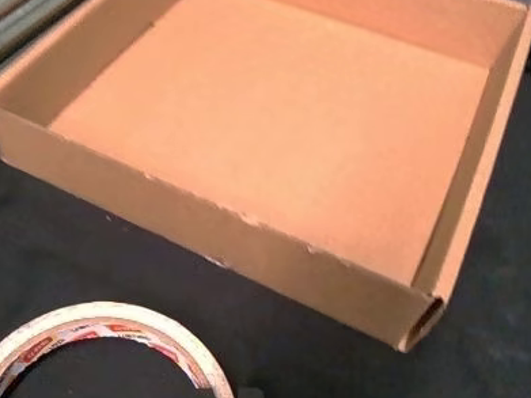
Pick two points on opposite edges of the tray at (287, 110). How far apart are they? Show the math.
Actual span ≈ 20.1 cm
Opposite edges: (41, 36), (487, 185)
Span in the image = √((487 − 41)² + (185 − 36)²) = 470 px
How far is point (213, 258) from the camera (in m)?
0.221
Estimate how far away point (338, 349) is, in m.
0.200
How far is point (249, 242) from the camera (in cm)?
20.0
